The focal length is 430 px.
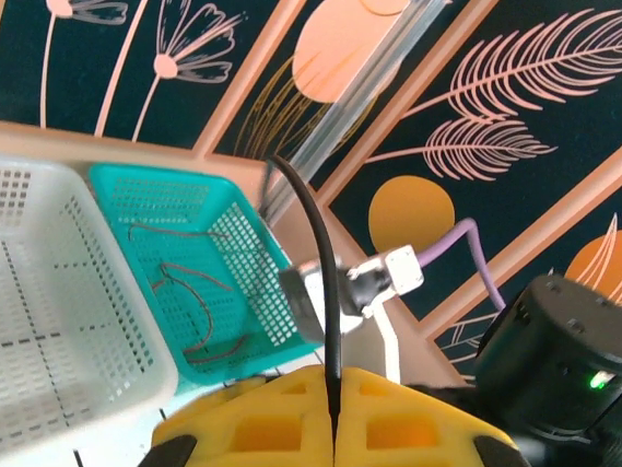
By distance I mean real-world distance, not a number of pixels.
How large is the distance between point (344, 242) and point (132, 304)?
517mm

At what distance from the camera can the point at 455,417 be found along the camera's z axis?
0.07 m

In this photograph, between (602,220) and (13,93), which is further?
(602,220)

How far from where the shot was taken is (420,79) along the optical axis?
79.8 centimetres

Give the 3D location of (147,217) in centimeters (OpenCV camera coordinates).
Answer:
(-26.7, -2.7, 70.7)

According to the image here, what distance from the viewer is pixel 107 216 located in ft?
1.78

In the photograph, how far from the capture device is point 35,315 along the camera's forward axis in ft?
1.66

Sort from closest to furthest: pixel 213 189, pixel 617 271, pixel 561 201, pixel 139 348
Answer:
pixel 139 348
pixel 617 271
pixel 561 201
pixel 213 189

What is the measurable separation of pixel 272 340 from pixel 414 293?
0.30 metres

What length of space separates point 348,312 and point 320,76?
0.68 m

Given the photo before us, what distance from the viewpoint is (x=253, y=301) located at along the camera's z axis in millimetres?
717

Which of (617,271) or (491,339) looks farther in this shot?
(617,271)

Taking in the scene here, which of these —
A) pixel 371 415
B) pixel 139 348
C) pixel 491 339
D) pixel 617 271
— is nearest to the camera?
pixel 371 415

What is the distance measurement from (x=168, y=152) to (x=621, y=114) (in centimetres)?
70.0

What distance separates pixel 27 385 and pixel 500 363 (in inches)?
18.27

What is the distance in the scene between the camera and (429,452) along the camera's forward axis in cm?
6.0

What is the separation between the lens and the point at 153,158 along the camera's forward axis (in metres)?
0.72

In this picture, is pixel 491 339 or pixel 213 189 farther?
pixel 213 189

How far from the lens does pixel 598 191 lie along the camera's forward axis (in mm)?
631

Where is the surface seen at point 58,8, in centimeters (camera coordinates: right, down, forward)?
(-27.8, -24.8, 47.6)

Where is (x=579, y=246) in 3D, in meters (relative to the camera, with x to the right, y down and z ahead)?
(0.412, 0.020, 0.648)

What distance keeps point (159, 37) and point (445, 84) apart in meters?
0.49

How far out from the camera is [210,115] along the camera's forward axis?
0.72 metres
